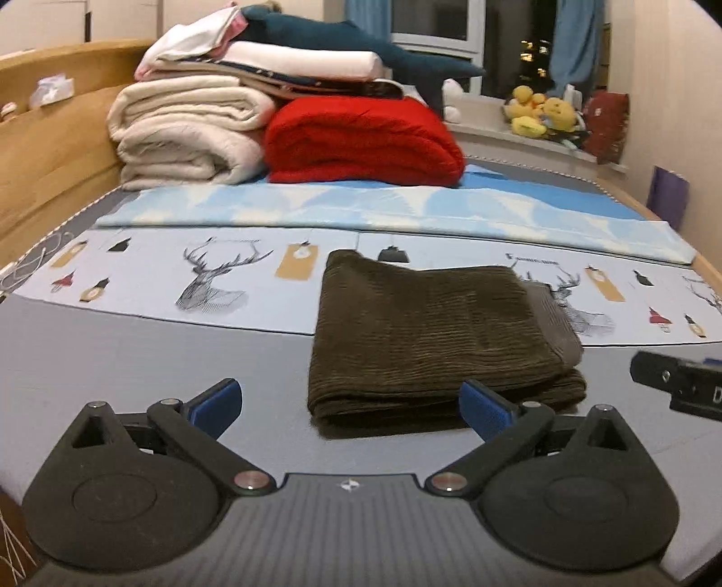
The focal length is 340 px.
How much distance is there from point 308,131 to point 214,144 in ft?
0.939

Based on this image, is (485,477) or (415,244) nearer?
(485,477)

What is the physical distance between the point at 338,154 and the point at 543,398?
2.729 ft

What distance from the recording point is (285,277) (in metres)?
0.565

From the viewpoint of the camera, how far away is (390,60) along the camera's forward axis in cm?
90.0

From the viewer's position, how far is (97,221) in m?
0.776

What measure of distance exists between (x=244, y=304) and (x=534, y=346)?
41.3 centimetres

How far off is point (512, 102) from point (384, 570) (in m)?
1.851

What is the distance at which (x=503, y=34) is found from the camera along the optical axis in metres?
1.588

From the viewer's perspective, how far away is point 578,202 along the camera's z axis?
0.994 meters

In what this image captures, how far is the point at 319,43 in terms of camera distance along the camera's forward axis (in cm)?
87.8

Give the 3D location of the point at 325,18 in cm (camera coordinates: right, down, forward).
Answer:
(-12.1, -124.2, 108.1)

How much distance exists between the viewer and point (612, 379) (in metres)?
0.370

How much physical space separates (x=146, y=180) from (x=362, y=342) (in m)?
1.053

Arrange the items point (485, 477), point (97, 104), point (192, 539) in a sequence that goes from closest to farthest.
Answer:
point (192, 539), point (485, 477), point (97, 104)

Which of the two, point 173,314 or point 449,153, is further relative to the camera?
point 449,153

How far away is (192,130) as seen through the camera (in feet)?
2.780

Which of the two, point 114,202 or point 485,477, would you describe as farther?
point 114,202

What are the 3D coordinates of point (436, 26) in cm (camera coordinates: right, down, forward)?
(57.0, -186.7, 165.9)

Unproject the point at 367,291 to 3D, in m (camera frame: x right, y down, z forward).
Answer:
(0.019, -0.012, 0.443)

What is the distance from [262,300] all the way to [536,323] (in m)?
0.396

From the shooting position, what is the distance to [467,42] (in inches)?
65.95

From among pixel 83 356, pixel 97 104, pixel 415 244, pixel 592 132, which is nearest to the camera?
pixel 83 356
